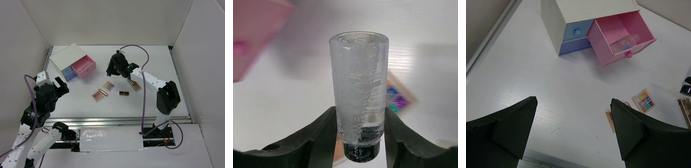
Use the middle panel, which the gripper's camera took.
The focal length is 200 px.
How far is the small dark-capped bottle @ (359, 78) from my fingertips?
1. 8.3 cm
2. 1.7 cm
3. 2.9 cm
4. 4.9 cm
4
